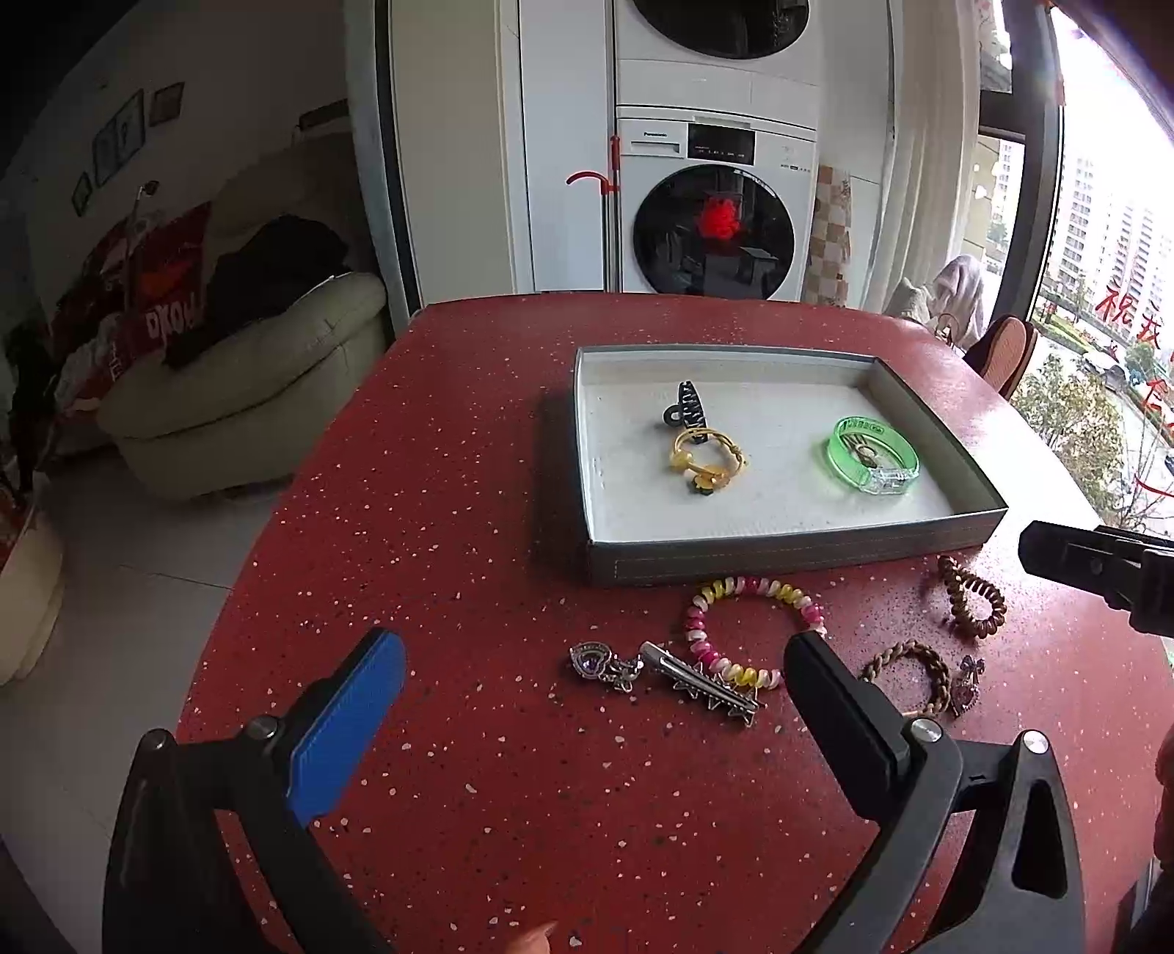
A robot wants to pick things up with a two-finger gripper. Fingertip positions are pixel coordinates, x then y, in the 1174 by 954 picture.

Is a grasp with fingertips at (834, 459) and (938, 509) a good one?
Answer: No

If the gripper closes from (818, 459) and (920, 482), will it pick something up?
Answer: Yes

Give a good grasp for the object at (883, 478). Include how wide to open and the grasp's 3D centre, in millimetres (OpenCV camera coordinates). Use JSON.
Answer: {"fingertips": [[819, 440], [919, 492]], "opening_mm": 90, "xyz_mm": [209, -27, 293]}

